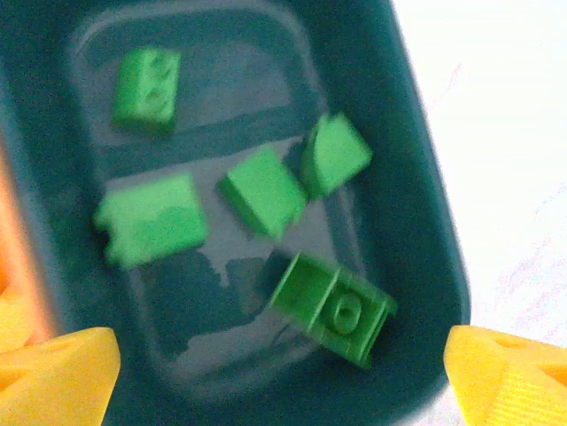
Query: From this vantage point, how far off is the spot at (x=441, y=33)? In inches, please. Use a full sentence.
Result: The camera sees the spot at (x=441, y=33) at a depth of 9.7 in.
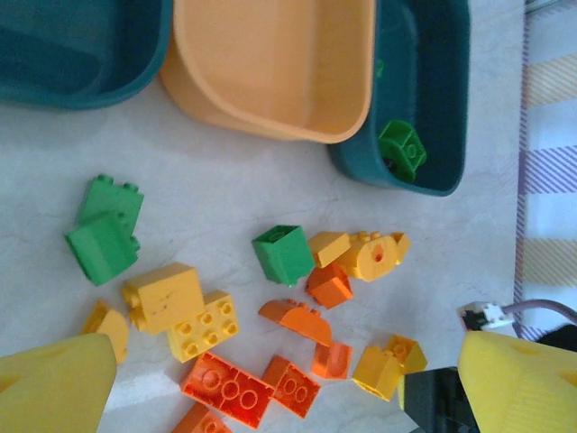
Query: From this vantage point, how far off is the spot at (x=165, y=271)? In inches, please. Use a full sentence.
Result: The camera sees the spot at (x=165, y=271) at a depth of 9.3 in.
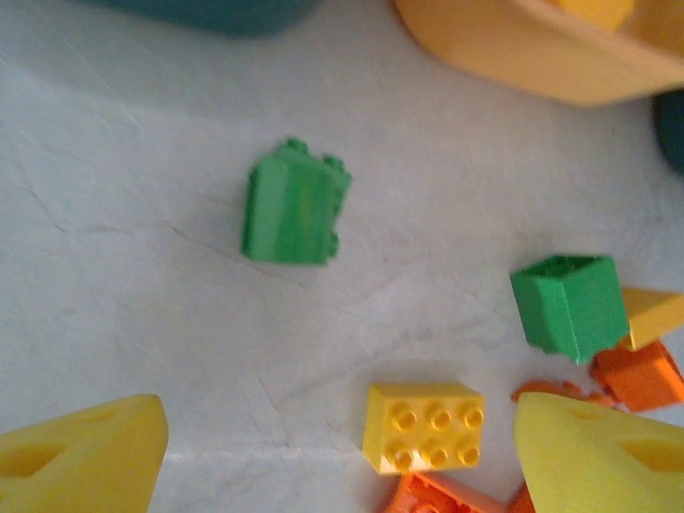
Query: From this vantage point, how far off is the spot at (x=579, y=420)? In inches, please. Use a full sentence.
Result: The camera sees the spot at (x=579, y=420) at a depth of 2.9 in.
